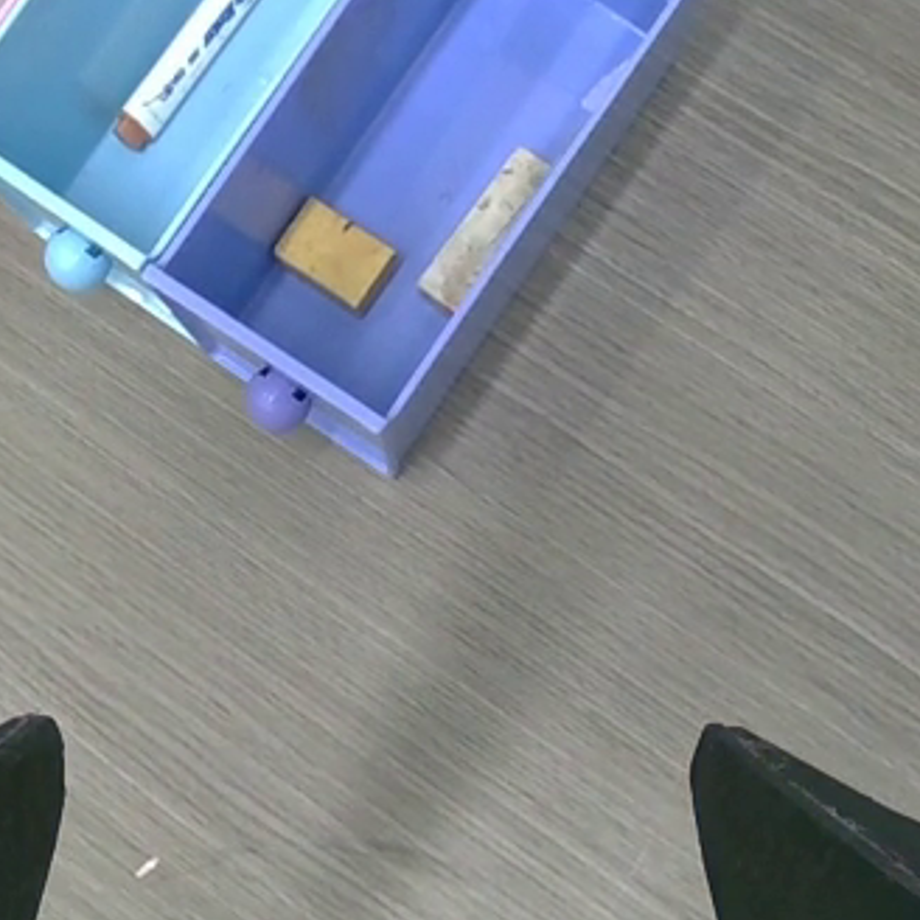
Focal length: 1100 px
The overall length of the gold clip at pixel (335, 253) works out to 0.033 metres.
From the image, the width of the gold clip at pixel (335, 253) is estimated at 0.022 metres.
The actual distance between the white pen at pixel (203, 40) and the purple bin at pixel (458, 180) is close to 0.096 metres.
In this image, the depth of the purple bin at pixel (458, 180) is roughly 0.351 metres.
